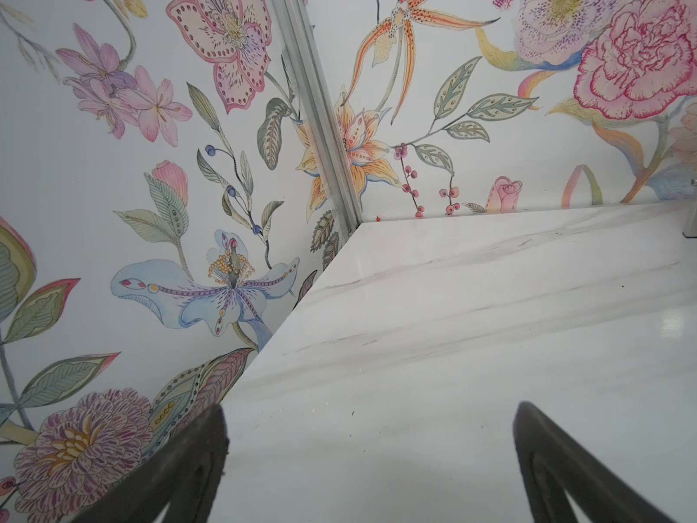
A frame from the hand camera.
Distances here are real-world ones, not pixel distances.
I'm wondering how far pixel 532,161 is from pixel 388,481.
0.432 m
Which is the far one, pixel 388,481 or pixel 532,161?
pixel 532,161
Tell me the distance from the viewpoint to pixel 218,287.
0.365 m
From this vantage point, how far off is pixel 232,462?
0.241 m
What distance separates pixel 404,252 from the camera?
0.418 m
